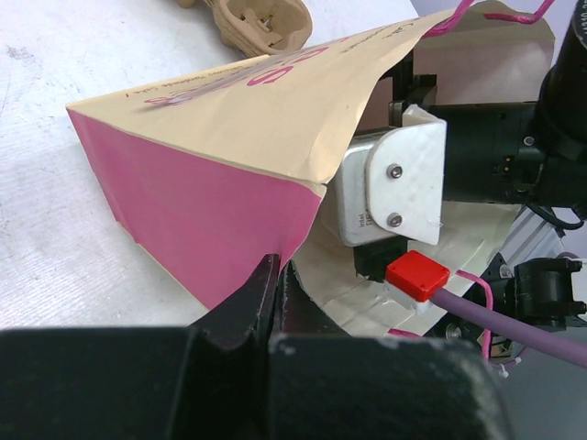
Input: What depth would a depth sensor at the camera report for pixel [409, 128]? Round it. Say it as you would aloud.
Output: thirteen centimetres
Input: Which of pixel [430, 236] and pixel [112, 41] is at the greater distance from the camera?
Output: pixel [112, 41]
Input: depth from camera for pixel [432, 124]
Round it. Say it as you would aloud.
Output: fourteen centimetres
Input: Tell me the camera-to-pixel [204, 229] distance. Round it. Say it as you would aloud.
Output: seventeen centimetres
